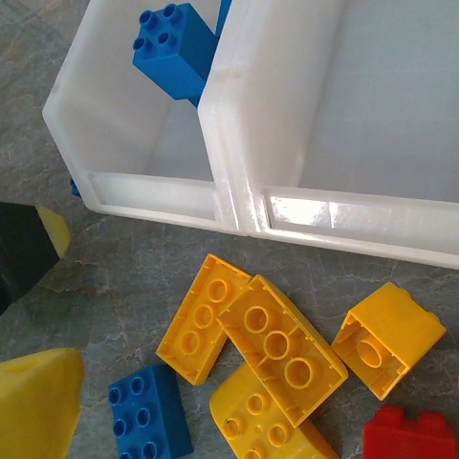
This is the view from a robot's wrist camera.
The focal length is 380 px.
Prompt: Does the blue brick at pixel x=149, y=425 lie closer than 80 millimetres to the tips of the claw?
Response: no

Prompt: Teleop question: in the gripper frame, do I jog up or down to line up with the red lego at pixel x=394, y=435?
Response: For pointing at the red lego at pixel x=394, y=435, the required vertical shift in gripper coordinates is down.

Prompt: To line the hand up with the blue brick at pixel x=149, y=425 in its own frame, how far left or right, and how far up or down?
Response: Shift 0.063 metres to the left and 0.102 metres down.

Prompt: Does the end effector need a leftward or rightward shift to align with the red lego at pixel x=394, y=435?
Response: Right, no doubt.

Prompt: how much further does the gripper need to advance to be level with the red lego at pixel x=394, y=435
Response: About 0.020 metres along the axis.

